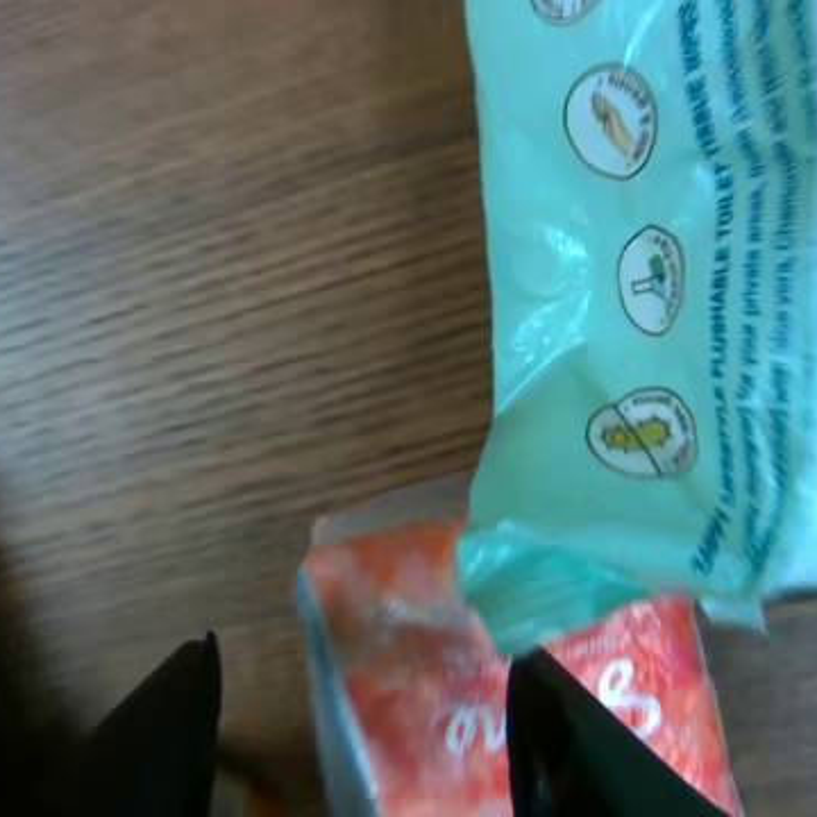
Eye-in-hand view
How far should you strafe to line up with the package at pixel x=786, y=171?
4 centimeters to the right
